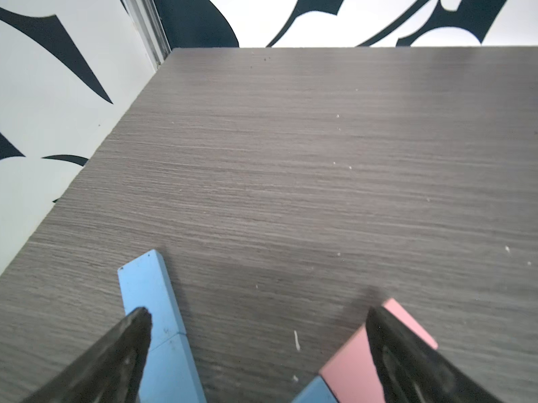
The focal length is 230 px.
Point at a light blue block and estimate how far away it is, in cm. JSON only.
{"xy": [144, 281], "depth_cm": 15.3}
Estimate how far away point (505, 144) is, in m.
0.213
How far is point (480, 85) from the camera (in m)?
0.270
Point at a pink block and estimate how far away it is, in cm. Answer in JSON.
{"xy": [348, 372], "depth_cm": 12.2}
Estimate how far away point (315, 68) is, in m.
0.332
